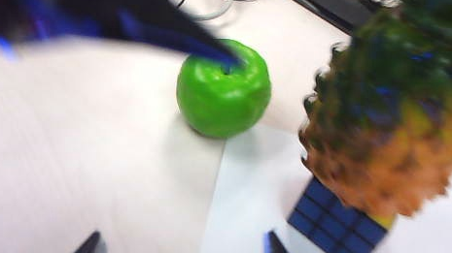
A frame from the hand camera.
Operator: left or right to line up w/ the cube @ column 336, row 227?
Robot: right
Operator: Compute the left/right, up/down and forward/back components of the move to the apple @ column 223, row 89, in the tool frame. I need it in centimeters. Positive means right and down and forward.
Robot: [0.2, 10.8, 21.2]
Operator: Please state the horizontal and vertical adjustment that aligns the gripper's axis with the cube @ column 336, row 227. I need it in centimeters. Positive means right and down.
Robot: [8.1, 16.9]
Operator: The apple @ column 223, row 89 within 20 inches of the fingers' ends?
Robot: yes
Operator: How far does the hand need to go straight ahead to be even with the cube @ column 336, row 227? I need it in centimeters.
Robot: 13.8
